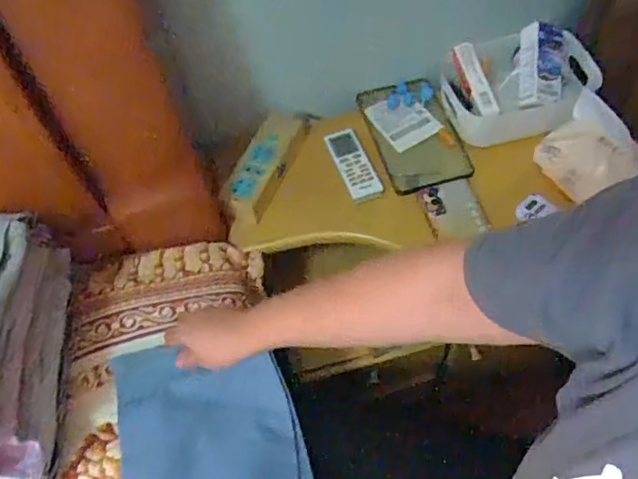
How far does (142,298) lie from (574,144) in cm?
59.0

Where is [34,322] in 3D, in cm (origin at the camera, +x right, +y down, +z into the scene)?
(-28.3, 8.5, 56.1)

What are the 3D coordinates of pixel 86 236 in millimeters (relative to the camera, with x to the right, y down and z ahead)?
(-275, -1, 675)

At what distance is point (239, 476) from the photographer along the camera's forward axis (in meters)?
0.54

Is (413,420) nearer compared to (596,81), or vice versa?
(413,420)

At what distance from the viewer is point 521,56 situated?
79.9 cm

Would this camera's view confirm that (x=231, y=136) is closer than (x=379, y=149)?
No

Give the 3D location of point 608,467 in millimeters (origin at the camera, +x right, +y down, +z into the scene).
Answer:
(131, 103, 231)

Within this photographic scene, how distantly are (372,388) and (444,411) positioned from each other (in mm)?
80

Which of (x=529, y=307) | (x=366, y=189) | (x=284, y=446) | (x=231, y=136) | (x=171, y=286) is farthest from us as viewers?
(x=231, y=136)

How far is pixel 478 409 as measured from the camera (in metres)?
0.55

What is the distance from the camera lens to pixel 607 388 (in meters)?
0.26

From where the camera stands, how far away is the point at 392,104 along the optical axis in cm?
87.5

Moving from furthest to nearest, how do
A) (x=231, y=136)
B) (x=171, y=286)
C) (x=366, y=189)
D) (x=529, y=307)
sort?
(x=231, y=136) → (x=366, y=189) → (x=171, y=286) → (x=529, y=307)

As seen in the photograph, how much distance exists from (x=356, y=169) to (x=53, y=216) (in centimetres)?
38.6

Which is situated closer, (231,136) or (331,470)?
(331,470)

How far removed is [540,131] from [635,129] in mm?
143

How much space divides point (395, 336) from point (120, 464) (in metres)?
0.33

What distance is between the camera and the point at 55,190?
63.1 centimetres

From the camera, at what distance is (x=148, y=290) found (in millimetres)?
668

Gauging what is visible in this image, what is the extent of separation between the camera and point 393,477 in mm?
570

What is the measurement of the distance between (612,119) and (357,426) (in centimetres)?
50.4

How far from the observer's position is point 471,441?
0.55 meters
